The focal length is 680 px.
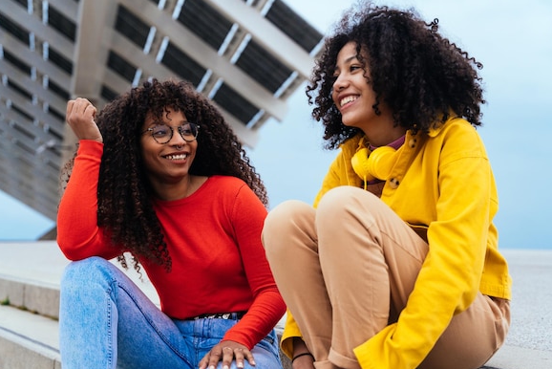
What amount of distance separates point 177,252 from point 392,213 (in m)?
0.87

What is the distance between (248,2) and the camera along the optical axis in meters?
11.5

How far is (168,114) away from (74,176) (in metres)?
0.40

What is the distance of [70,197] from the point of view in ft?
7.70

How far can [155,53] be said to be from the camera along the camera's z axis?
14.5m

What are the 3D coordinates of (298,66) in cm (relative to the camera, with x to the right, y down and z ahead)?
(40, -211, 1213)

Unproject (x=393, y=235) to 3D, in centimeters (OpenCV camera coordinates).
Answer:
(31, 13, 179)

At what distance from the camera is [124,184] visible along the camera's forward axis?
242cm

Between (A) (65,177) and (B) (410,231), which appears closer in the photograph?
(B) (410,231)

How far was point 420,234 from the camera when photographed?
1991mm

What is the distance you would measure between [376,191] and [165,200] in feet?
2.64

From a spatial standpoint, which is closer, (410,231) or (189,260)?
(410,231)

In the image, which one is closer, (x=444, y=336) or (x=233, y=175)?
(x=444, y=336)

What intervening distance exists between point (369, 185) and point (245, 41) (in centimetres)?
1101

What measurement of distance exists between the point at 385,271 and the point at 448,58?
66cm

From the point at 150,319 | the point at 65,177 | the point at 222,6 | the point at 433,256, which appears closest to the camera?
the point at 433,256

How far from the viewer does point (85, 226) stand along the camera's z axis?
2314 millimetres

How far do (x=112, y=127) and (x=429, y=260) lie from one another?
132cm

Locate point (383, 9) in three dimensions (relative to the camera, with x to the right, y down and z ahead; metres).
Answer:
(0.34, -0.55, 2.14)

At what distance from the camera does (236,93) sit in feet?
47.3

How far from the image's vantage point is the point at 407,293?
1.83 m

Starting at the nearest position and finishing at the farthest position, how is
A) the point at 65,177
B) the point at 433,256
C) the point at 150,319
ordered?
the point at 433,256 → the point at 150,319 → the point at 65,177

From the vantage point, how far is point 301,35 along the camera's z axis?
476 inches
